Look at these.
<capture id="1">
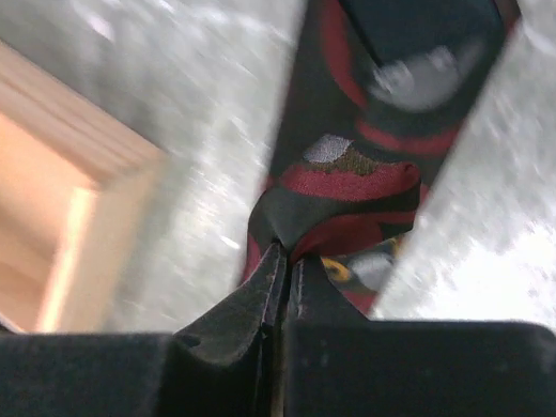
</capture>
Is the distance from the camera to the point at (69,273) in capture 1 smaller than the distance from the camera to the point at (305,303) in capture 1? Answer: No.
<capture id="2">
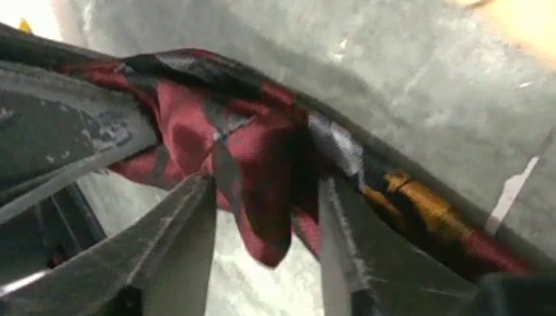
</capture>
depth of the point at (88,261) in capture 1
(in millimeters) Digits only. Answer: 236
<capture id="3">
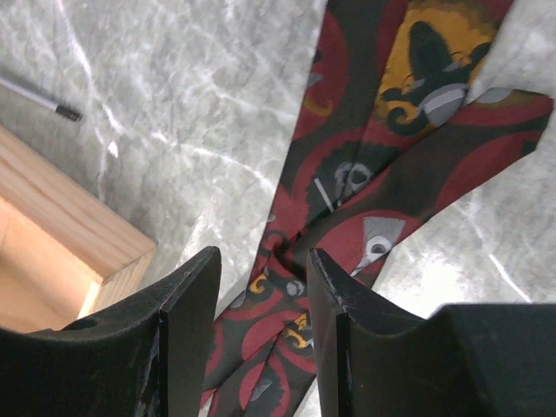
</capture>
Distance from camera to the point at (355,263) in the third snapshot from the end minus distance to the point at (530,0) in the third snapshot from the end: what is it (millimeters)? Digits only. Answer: 58
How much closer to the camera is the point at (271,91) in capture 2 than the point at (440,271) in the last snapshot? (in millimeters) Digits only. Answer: 33
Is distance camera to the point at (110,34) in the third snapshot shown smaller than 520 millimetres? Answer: Yes.
